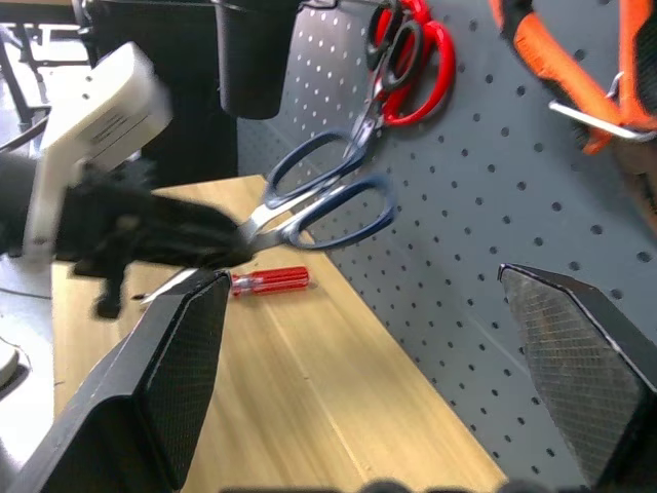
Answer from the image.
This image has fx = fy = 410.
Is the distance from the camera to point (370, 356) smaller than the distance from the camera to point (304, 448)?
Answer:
No
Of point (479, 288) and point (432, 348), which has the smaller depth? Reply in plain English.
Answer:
Point (479, 288), it seems.
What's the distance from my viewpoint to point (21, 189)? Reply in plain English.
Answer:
Somewhere near 175mm.
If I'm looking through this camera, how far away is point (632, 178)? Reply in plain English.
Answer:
171mm.
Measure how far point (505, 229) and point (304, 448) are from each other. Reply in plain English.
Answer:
Estimated: 211mm.
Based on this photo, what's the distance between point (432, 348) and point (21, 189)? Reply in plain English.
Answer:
About 305mm apart.
